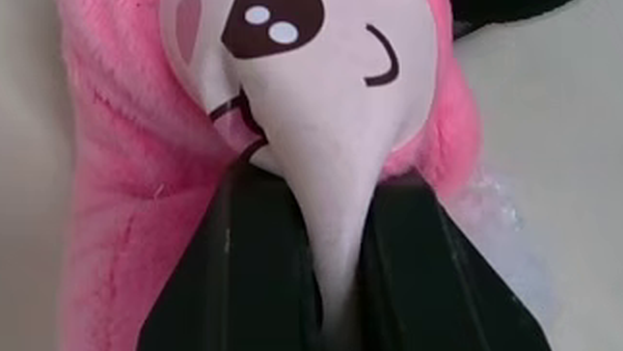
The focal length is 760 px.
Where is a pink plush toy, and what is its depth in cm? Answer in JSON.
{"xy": [257, 12], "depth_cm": 8.4}
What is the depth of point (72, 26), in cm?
10.2
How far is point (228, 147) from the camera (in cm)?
9.2
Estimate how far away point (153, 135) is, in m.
0.100
